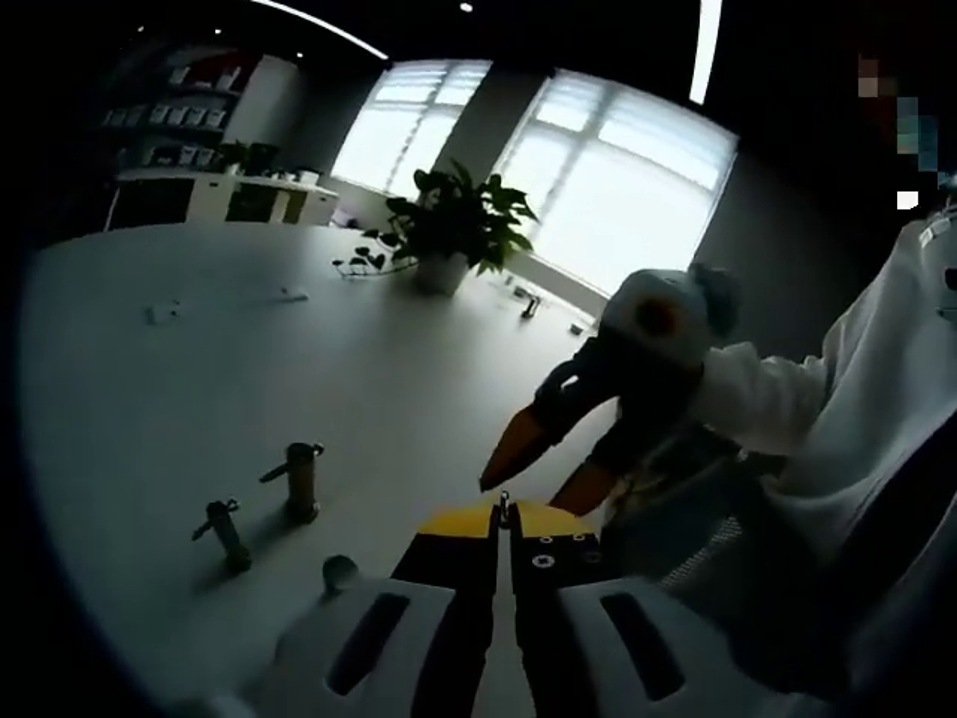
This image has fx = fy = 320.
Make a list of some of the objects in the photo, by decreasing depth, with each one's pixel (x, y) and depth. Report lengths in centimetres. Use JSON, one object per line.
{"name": "green potted plant", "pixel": [455, 226], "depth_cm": 73.8}
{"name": "small white plastic part", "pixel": [284, 293], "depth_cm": 45.3}

